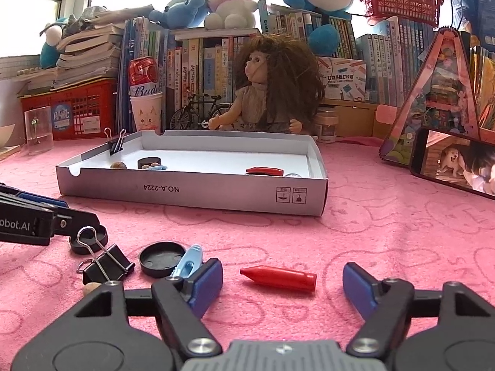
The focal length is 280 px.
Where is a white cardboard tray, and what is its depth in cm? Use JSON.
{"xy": [228, 193], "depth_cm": 24.4}
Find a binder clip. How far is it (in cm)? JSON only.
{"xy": [107, 264], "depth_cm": 14.7}
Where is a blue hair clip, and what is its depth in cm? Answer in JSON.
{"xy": [188, 261], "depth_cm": 15.8}
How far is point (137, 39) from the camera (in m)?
0.527
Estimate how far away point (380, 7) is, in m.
0.546
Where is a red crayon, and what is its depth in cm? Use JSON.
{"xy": [279, 278], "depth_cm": 15.8}
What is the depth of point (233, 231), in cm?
22.0
